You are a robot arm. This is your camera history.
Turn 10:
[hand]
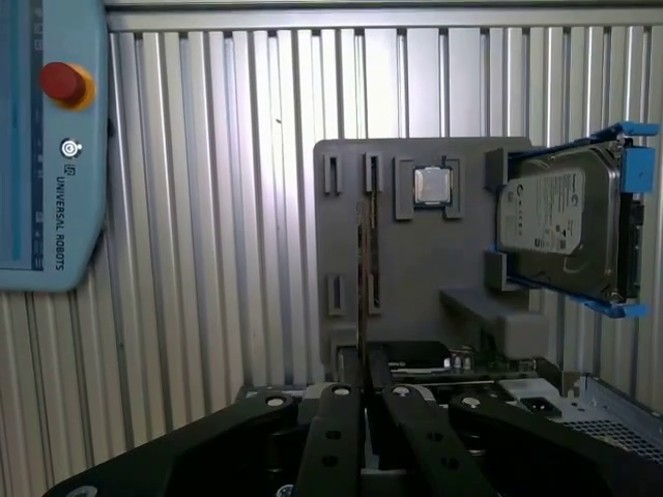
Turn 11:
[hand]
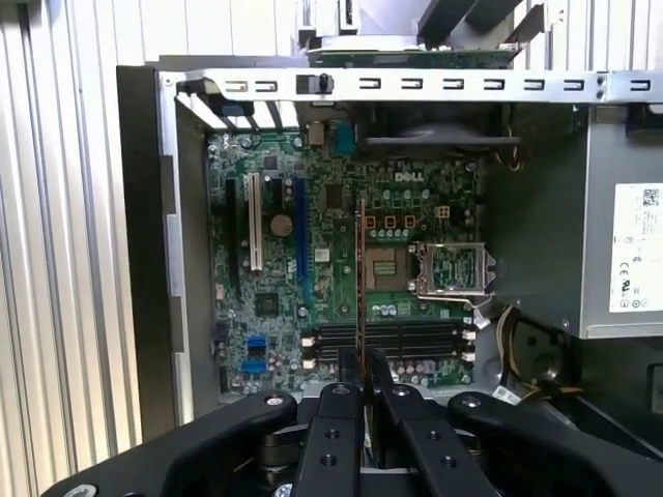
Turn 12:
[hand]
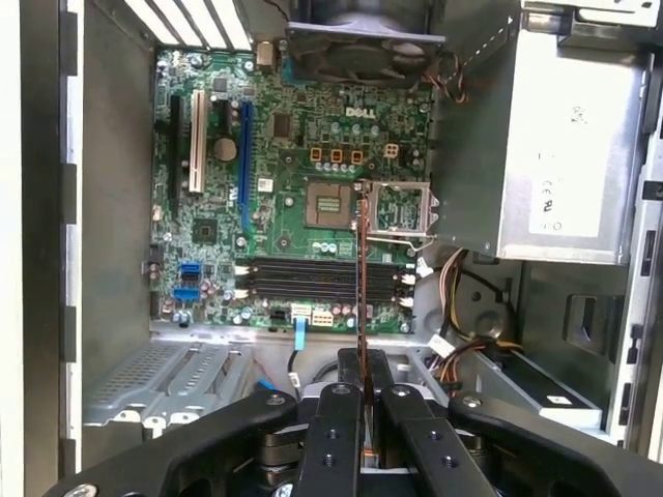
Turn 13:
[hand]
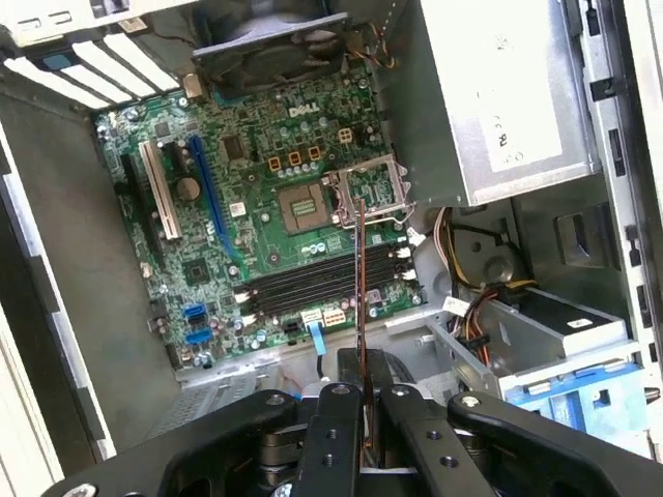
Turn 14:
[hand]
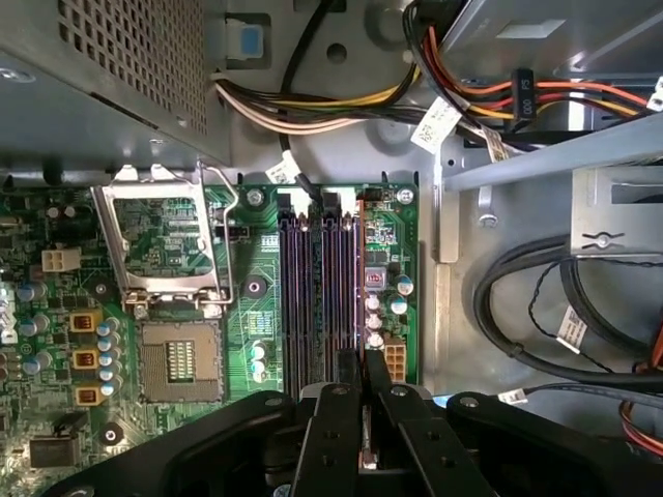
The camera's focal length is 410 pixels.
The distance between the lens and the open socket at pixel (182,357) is 20.2 centimetres.
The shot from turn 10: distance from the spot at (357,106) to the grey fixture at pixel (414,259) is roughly 15.3 centimetres
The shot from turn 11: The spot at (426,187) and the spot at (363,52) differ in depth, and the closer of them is the spot at (363,52).
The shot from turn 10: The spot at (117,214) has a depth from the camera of 37.8 centimetres.
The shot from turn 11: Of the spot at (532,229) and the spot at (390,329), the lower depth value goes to the spot at (532,229).
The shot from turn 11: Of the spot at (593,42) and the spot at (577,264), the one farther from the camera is the spot at (593,42).
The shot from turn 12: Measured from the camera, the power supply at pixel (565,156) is 23.6 centimetres away.
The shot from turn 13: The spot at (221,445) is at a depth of 9.3 centimetres.
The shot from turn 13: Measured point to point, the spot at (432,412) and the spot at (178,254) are 31.8 centimetres apart.
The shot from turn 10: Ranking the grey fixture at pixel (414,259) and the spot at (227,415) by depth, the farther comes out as the grey fixture at pixel (414,259).
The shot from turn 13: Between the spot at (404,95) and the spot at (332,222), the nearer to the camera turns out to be the spot at (404,95).
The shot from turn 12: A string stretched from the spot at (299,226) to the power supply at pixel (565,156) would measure 21.8 centimetres.
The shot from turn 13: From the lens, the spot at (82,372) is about 22.6 centimetres away.
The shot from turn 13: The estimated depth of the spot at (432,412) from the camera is 10.4 centimetres.
